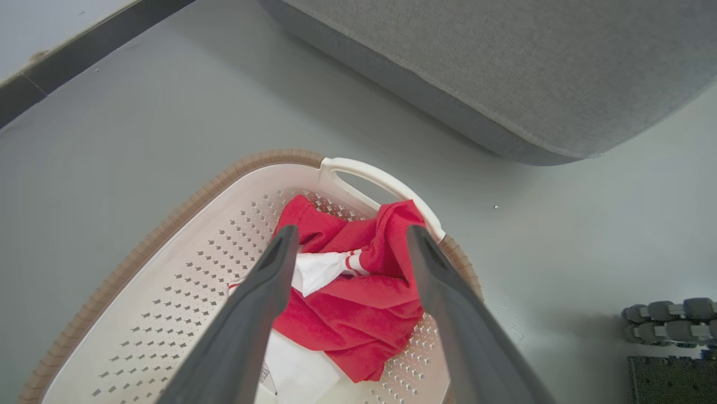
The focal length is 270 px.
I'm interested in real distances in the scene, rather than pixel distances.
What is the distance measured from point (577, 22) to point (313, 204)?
287 millimetres

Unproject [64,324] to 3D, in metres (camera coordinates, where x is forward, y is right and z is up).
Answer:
(0.329, -0.384, -0.144)

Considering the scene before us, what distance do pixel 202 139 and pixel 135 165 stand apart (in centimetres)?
10.7

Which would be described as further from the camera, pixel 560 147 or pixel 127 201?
pixel 127 201

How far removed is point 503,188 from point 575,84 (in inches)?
7.48

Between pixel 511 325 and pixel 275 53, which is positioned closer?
pixel 511 325

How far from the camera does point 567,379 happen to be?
33.1 cm

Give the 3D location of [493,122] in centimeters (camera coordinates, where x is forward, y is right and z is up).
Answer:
(33.4, 16.7, 11.5)

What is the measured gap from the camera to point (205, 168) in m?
0.429

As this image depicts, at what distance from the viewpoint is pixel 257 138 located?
0.459 meters

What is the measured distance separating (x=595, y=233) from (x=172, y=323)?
1.921ft

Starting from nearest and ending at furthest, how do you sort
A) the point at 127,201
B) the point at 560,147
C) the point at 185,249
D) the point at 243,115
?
the point at 185,249
the point at 560,147
the point at 127,201
the point at 243,115

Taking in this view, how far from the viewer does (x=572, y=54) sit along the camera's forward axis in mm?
237

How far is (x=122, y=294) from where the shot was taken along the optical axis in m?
0.226

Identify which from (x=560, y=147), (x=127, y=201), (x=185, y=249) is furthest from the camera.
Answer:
(x=127, y=201)

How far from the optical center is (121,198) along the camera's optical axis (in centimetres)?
39.4

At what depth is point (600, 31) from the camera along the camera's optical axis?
216 millimetres

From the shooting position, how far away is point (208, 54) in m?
0.503

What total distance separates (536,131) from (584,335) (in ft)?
0.916

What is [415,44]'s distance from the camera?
0.313 m

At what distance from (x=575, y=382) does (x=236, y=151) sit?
58.4 cm

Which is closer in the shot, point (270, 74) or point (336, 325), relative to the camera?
point (336, 325)

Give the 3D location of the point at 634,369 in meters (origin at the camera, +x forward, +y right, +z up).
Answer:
(0.320, 0.348, -0.196)
